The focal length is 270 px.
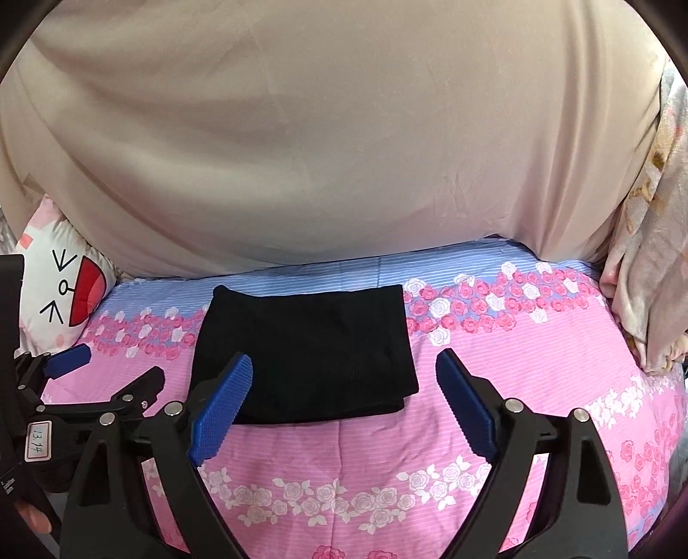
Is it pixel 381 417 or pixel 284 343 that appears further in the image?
pixel 284 343

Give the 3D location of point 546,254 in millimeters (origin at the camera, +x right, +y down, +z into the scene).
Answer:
(409, -52, 426)

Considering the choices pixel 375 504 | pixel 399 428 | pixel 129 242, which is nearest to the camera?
pixel 375 504

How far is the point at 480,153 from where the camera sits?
28.6cm

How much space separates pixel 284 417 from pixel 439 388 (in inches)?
8.43

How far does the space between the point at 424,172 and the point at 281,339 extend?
0.330m

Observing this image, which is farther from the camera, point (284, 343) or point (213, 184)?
point (284, 343)

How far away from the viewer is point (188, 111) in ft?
0.750

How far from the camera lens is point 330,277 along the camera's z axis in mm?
513

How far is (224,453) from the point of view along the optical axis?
271 millimetres

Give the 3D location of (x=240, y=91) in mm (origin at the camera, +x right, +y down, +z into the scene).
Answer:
(-118, -210, 221)

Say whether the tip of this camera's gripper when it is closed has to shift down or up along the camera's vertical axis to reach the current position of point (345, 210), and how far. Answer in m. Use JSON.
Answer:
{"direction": "up", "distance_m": 0.132}

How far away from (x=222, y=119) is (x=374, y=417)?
418mm

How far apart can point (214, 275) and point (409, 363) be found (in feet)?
1.463

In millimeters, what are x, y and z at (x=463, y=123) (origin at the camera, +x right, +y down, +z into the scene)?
(140, -188, 255)

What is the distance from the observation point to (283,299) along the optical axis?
0.462m

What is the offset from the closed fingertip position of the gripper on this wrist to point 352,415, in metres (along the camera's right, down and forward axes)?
(0.006, 0.140, 0.183)

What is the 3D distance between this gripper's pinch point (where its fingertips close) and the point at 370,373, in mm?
246

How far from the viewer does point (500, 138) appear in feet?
0.869

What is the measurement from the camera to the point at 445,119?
0.253 m

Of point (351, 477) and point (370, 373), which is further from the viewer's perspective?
point (370, 373)

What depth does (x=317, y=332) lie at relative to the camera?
1.377ft

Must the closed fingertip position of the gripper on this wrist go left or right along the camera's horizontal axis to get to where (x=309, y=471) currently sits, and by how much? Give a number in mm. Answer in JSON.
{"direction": "left", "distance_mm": 47}

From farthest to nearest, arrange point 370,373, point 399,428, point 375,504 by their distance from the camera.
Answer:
1. point 370,373
2. point 399,428
3. point 375,504

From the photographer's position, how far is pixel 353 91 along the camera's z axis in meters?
0.232

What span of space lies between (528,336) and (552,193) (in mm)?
247

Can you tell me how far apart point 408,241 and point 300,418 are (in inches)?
12.43
